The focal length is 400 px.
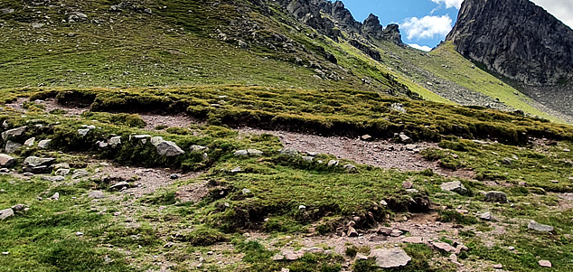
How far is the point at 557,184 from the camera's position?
70.0 ft

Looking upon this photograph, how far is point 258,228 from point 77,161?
1248 centimetres

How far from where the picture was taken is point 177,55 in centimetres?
7176

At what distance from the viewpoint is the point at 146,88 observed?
46407 millimetres

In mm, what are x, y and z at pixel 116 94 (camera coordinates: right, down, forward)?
(-14551, -3655, 35836)

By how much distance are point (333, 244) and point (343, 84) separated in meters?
66.9

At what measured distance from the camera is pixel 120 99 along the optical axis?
34.9m

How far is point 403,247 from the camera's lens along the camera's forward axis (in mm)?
13009

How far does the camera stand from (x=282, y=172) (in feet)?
66.8

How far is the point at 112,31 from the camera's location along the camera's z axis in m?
81.9

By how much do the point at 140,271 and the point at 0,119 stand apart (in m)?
22.1

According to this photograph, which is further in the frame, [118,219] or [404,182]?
[404,182]

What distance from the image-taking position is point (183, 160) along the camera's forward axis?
2226 centimetres

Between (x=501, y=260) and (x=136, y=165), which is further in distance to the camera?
(x=136, y=165)

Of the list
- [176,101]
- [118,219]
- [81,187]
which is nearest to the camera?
[118,219]

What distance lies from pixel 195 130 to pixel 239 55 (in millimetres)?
53292

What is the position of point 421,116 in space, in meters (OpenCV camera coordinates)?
(13.65, -2.01, 39.13)

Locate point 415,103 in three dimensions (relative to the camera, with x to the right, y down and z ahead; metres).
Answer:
(16.61, -4.18, 49.95)

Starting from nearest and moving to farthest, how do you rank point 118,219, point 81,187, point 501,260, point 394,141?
point 501,260 → point 118,219 → point 81,187 → point 394,141

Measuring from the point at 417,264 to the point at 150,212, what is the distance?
10.3m

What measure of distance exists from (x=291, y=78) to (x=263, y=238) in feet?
185

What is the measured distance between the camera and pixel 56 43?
7231 centimetres

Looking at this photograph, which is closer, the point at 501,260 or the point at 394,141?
the point at 501,260
